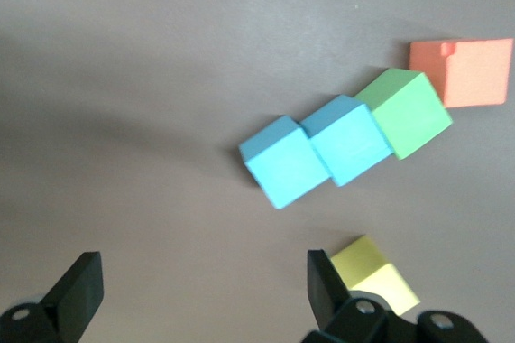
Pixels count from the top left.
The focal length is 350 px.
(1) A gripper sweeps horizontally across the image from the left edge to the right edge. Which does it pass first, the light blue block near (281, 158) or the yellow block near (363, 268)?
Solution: The light blue block.
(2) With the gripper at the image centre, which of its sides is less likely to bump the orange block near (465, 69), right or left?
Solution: Left.
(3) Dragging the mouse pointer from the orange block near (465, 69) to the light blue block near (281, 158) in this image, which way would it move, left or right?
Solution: Left.
